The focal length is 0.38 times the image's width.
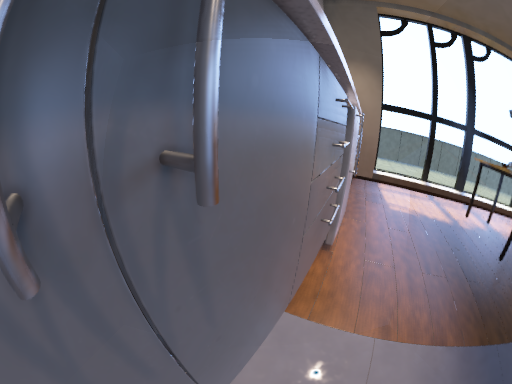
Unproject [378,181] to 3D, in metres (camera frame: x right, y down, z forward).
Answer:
(1.850, -0.159, 2.559)

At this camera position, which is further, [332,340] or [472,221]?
[472,221]

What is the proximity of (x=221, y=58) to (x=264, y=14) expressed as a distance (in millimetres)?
100

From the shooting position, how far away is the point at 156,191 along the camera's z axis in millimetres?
112

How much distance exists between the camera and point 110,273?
8.8 centimetres

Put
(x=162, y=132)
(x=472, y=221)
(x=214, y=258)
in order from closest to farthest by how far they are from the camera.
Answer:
1. (x=162, y=132)
2. (x=214, y=258)
3. (x=472, y=221)

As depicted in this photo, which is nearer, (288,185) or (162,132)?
(162,132)

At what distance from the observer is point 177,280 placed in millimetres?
140

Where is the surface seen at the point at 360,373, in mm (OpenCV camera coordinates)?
(361, 626, 396)

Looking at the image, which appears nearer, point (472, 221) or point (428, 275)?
point (428, 275)

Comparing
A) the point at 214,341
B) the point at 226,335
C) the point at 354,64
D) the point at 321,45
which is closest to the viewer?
the point at 214,341

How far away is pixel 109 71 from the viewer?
2.58 inches

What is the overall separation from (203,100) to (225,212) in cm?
11.8

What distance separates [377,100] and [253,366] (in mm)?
3121

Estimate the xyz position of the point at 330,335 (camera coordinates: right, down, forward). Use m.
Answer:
(0.288, 0.556, 0.577)

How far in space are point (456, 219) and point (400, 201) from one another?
809mm

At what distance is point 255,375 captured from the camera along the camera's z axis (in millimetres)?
439

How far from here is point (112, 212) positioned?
8.7cm

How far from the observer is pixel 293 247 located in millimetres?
425

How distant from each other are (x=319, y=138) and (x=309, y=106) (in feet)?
0.38

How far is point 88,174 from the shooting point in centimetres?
7.2

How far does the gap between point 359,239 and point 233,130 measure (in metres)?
1.34

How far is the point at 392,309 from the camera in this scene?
2.091 ft
